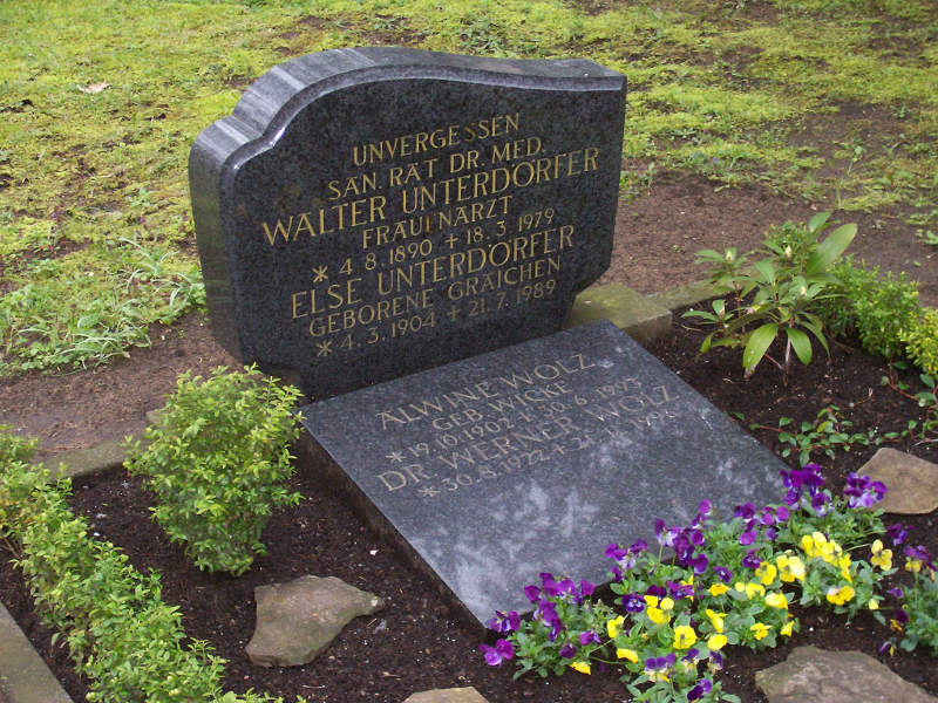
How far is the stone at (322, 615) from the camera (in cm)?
269.6
